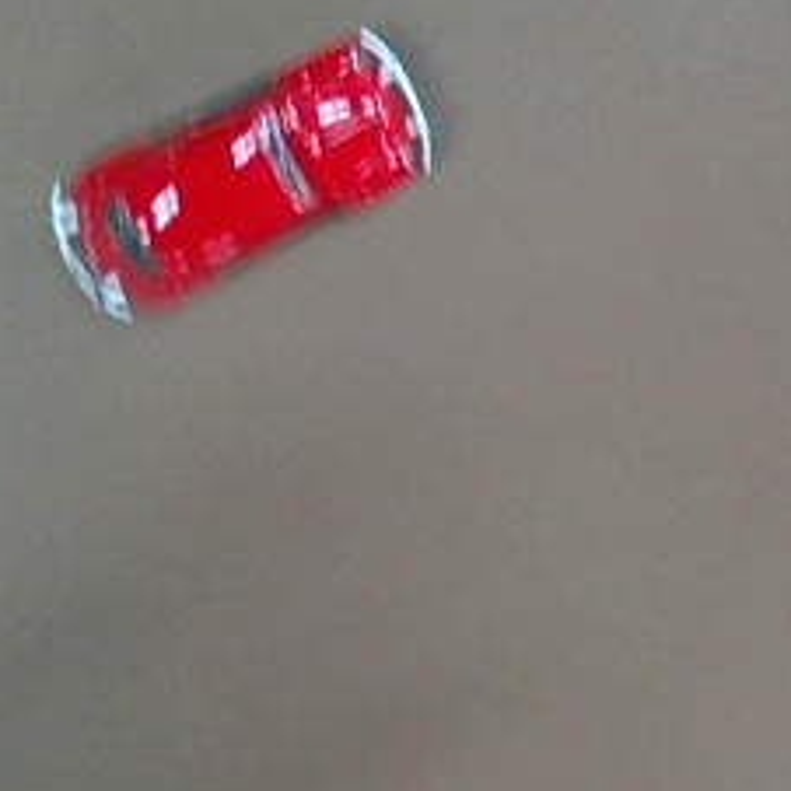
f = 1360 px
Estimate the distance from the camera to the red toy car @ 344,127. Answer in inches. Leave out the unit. 16.4
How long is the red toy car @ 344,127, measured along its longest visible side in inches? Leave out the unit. 4.8
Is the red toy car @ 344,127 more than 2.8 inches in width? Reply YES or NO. NO
